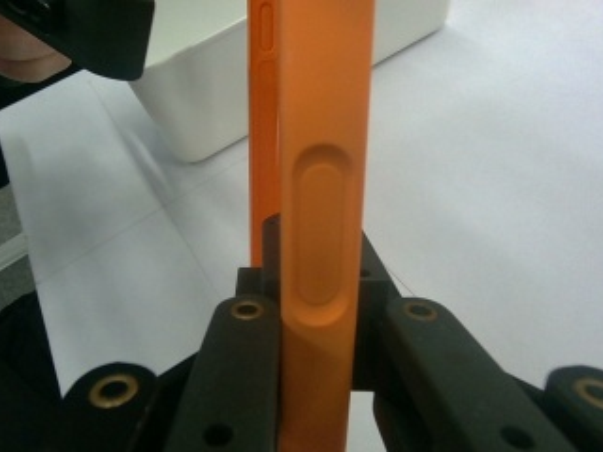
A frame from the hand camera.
| camera proximity the spot at (379, 366) vs the spot at (392, 46) | The spot at (379, 366). |
| the spot at (174, 170) depth estimate | 32.2 cm. |
| depth to the spot at (374, 185) | 28.2 cm. |
| true distance the spot at (379, 366) to the spot at (93, 309) | 23.8 cm. |
| spatial distance the spot at (74, 225) to the spot at (174, 170) | 8.8 cm. |
| Distance (the spot at (392, 46), the spot at (83, 196)) | 28.2 cm. |
| depth of the spot at (74, 225) | 30.5 cm. |
| the spot at (83, 196) camera range | 32.2 cm. |
